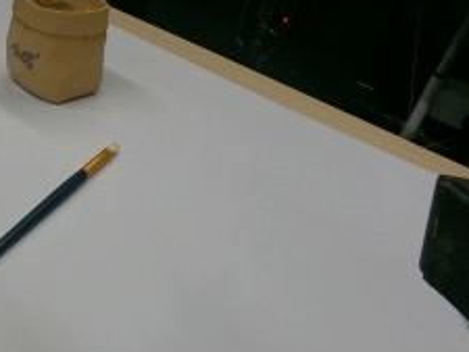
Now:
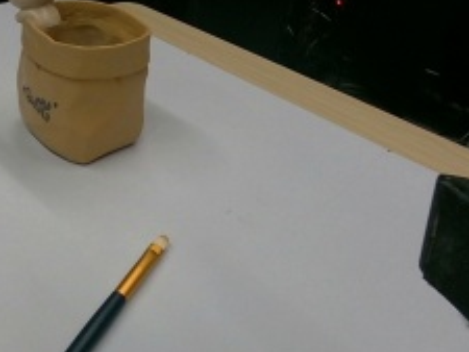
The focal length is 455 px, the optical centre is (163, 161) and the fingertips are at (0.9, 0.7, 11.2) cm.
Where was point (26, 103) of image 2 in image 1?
[13, 57]
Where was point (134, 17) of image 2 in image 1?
out of view
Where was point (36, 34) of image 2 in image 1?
[25, 2]
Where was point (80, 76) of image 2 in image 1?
[57, 32]
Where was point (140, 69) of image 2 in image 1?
[101, 32]
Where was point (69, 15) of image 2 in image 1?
out of view
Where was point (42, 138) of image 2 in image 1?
[25, 85]
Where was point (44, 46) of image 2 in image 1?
[32, 11]
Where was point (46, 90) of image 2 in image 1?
[31, 45]
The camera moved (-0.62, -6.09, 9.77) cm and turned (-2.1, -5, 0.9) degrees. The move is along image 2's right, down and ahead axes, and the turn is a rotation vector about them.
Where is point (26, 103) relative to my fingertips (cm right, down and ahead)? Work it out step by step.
Match in image 1: (13, 57)
Lens distortion: small
With the camera's turn undone = (13, 57) rotated by (2.1, 5, -0.9) degrees = (53, 44)
Shift in y = 44 - 103 = -59 px
Pixels from centre = 44 - 161 = -117 px
Depth = (focal length * move down - pixels from centre * move ahead) / shift = (455 * (-6.09) - (-117) * 9.77) / (-59) = (-2770.95 - (-1143.09)) / (-59) = -1627.86 / (-59) = 27.6 cm
Right of the camera = (x - centre x) * depth / focal length = (26 - 163) * 27.6 / 455 = -8.3 cm
Down from the camera = (y - centre y) * depth / focal length = (103 - 161) * 27.6 / 455 = -3.5 cm
From the fingertips = (right, down, depth) - fingertips = (-8.3, -3.5, 27.6) - (0.9, 0.7, 11.2) = (-9.2, -4.2, 16.4) cm
Between the fingers? no
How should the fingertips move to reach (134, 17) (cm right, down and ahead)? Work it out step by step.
Match in image 1: out of view, so can't triangulate
Depth by eye ~ 27.2 cm
Right of the camera = (x - centre x) * depth / focal length = (134 - 163) * 27.2 / 455 = -1.7 cm
Down from the camera = (y - centre y) * depth / focal length = (17 - 161) * 27.2 / 455 = -8.6 cm
From the fingertips = (right, down, depth) - fingertips = (-1.7, -8.6, 27.2) - (0.9, 0.7, 11.2) = (-2.6, -9.3, 16.0) cm
Between the fingers? no
